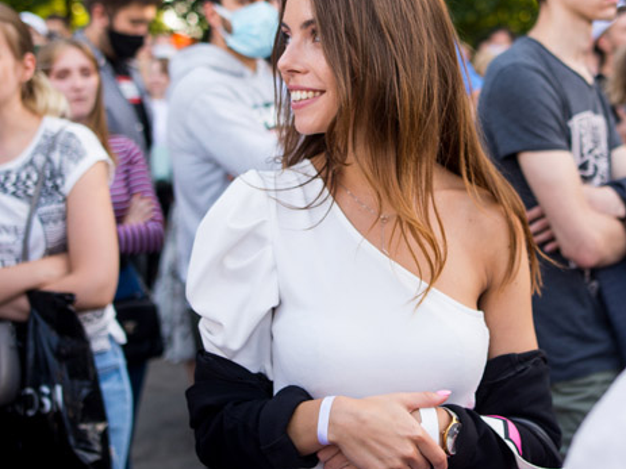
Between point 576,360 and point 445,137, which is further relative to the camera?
point 576,360

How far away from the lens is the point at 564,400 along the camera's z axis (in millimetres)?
3168

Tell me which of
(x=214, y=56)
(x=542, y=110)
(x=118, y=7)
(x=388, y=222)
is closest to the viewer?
(x=388, y=222)

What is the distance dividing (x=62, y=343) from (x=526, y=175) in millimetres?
1623

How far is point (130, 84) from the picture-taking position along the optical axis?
5214 millimetres

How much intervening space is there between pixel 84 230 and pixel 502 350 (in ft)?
5.24

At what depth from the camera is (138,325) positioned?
157 inches

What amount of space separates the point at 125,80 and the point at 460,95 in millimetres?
3322

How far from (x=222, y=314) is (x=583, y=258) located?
57.5 inches

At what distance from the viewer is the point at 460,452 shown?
6.42 feet

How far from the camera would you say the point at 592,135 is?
329 centimetres

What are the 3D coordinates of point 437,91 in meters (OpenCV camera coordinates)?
(0.30, -0.35, 2.19)

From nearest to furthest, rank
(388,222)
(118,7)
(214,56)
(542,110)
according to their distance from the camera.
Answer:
1. (388,222)
2. (542,110)
3. (214,56)
4. (118,7)

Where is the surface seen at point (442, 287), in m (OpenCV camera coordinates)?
(0.30, 0.12, 2.09)

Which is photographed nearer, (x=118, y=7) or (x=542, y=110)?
(x=542, y=110)

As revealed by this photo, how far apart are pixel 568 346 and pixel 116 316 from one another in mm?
1843

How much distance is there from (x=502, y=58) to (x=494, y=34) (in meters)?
6.76

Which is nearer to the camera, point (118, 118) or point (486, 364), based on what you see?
point (486, 364)

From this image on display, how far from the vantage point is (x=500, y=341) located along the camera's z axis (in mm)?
2194

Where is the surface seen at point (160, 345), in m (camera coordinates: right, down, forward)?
(-0.66, 0.47, 4.13)

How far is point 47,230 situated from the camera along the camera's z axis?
321 centimetres

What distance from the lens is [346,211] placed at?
2.16 metres

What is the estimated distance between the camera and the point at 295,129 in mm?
2322
